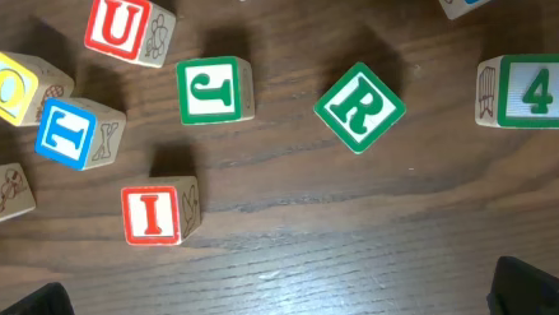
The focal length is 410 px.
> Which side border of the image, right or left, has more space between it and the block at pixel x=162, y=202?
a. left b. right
b
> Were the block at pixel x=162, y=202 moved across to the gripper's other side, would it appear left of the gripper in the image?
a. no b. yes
a
